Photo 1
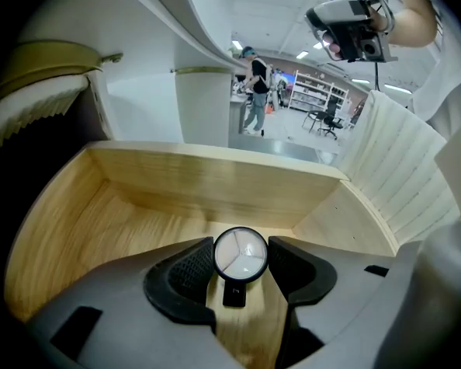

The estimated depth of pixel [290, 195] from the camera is 94 mm.
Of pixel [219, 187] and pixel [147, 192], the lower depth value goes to pixel [219, 187].
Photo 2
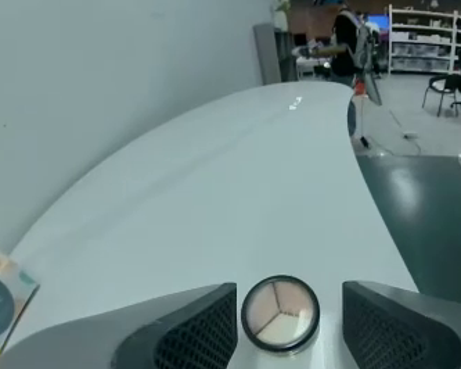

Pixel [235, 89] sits 1088 mm from the camera.
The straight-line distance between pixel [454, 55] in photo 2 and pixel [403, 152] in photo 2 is 4216 mm.
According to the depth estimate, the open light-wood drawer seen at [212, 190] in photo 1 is 103 mm from the camera.
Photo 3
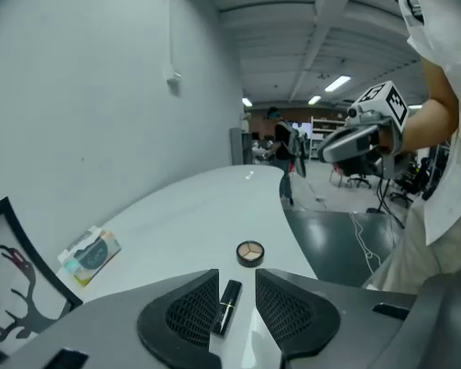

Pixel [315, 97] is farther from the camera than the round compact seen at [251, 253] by 3986 mm.
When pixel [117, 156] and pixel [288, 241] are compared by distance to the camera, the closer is pixel [288, 241].
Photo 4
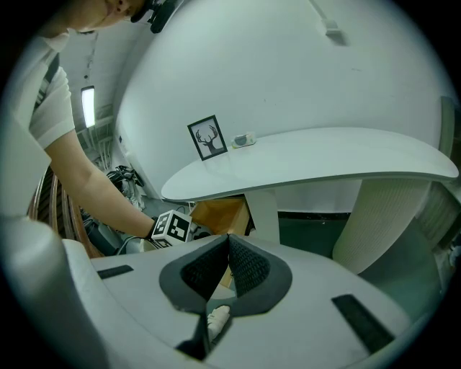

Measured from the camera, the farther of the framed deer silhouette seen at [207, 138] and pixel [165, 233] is the framed deer silhouette seen at [207, 138].
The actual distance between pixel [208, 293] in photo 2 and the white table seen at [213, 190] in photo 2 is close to 189 mm.
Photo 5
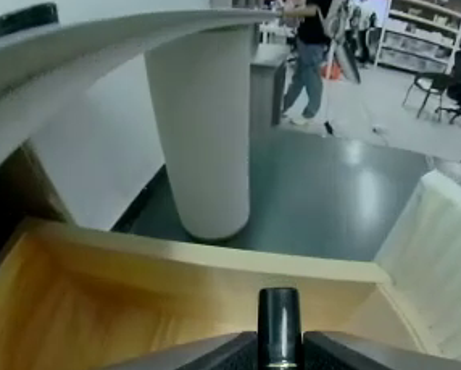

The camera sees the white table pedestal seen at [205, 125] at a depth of 652 mm.
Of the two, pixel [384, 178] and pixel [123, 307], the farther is pixel [384, 178].
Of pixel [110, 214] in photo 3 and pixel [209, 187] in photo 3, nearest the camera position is pixel [110, 214] in photo 3.
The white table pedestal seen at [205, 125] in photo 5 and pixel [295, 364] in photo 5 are 620 mm apart.
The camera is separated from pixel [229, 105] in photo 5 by 647 mm.
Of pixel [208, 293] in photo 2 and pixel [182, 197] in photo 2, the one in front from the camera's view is pixel [208, 293] in photo 2.
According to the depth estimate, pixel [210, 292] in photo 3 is 87 mm from the camera.
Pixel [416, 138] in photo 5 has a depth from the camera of 2022 mm.
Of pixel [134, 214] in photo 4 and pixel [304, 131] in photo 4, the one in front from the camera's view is pixel [134, 214] in photo 4.
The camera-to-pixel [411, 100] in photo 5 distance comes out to 2890 mm.
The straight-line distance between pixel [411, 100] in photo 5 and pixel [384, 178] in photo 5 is 2701 mm.
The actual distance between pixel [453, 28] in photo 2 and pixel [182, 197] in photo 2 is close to 6310 mm.
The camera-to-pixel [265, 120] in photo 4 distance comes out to 607 mm.
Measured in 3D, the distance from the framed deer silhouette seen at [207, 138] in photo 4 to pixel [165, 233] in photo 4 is 486 mm.
